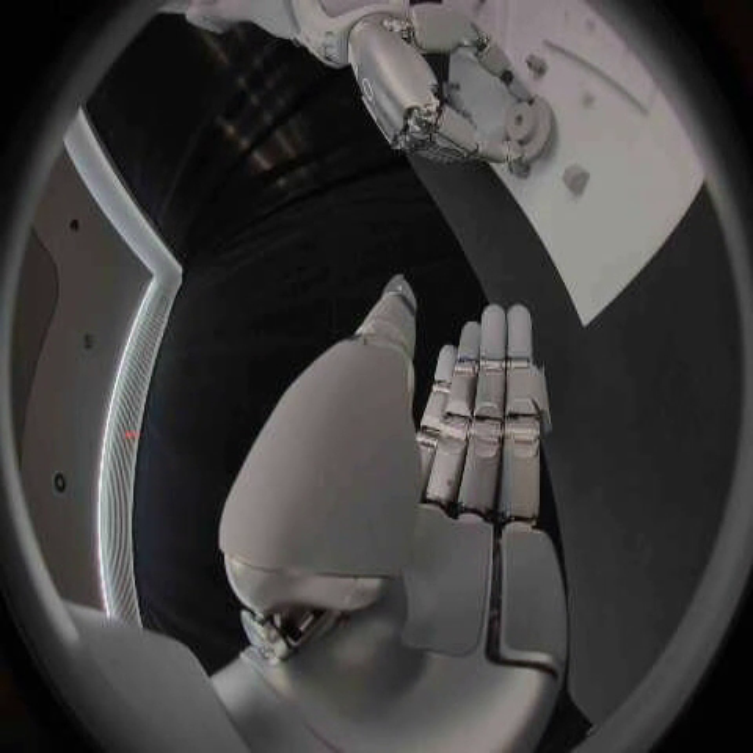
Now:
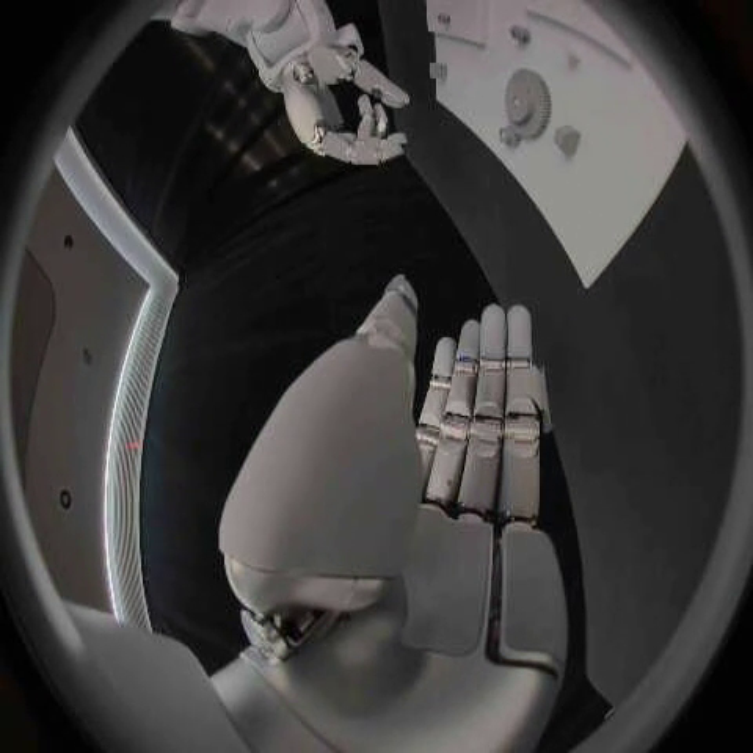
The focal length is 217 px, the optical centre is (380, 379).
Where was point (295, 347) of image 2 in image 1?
[296, 349]
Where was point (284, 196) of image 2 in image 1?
[291, 197]
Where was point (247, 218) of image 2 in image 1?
[252, 216]
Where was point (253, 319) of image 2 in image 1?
[255, 318]
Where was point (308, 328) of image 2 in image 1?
[309, 331]
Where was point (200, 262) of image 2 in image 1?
[204, 256]
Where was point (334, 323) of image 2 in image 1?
[334, 324]
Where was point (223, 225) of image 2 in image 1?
[229, 220]
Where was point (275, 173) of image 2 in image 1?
[283, 173]
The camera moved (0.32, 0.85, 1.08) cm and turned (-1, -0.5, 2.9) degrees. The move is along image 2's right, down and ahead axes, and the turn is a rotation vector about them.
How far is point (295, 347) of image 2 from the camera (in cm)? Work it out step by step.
In image 1: (296, 349)
Lens distortion: small
Without the rotation = (296, 349) rotated by (1, 0.5, -2.9) degrees = (296, 349)
Disparity in y = 349 - 347 = 2 px, too small to triangulate
Depth ≈ 82.9 cm
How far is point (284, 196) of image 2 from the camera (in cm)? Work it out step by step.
In image 1: (291, 197)
Lens distortion: too large to triangulate
Depth ≈ 132.2 cm
